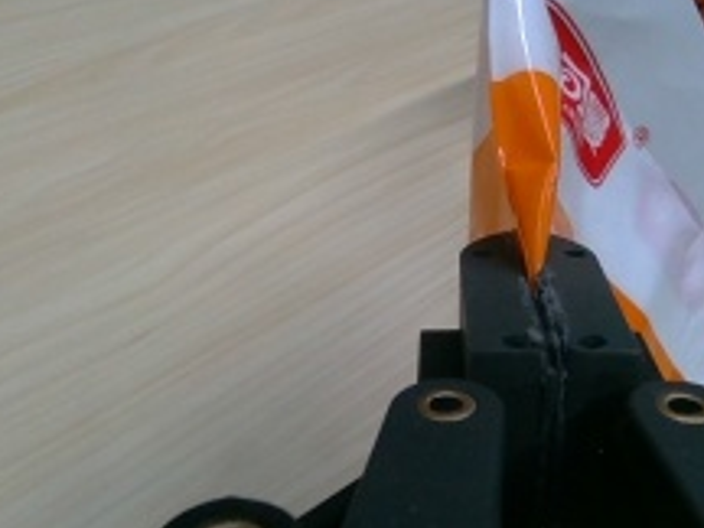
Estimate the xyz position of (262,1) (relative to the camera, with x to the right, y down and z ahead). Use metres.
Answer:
(-0.051, -0.154, 0.425)

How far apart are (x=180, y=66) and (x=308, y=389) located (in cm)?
19.9

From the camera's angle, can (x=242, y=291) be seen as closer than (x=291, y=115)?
Yes

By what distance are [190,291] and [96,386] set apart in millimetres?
48

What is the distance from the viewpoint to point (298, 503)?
22.5 cm

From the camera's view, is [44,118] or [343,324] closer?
[343,324]

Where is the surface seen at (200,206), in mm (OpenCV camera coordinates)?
(-61, -24, 306)

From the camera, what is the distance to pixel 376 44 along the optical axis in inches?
16.14

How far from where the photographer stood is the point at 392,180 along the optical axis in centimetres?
33.0

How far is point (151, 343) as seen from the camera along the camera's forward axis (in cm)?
26.0

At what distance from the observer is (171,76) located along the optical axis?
36.5 cm

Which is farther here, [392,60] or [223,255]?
[392,60]

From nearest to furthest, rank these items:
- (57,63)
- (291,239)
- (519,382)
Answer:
(519,382)
(291,239)
(57,63)

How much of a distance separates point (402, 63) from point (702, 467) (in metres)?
0.365

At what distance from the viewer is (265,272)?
0.286 metres

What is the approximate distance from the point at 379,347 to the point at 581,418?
0.191 metres

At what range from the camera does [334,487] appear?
0.755 ft

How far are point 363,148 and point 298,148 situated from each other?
3.1 centimetres

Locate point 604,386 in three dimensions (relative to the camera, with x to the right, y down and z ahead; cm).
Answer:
(2.8, 1.4, 7.7)

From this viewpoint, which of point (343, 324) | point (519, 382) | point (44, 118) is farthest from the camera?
point (44, 118)

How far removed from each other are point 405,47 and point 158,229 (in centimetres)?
19.5

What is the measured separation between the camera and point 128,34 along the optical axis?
0.384m

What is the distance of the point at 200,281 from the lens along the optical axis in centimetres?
28.0
